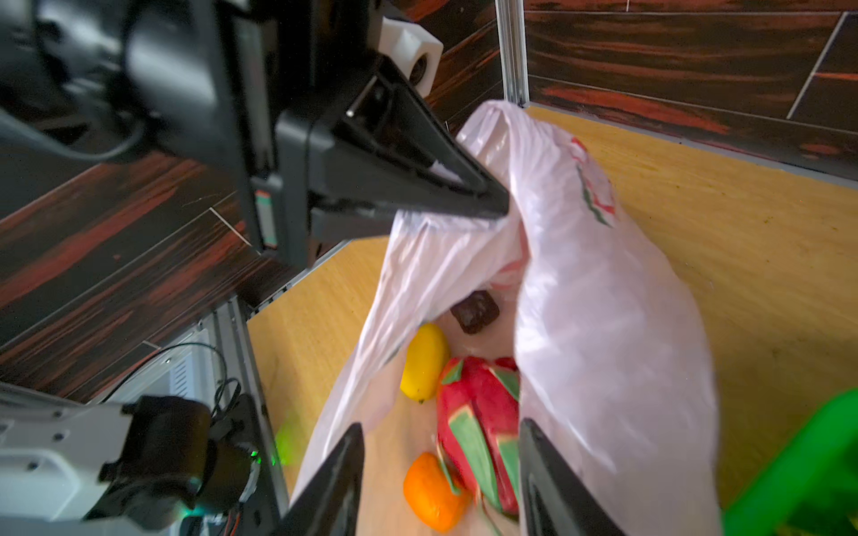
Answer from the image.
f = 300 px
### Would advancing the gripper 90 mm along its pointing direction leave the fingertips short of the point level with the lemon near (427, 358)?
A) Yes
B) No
A) Yes

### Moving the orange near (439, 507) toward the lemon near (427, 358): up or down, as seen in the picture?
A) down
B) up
B) up

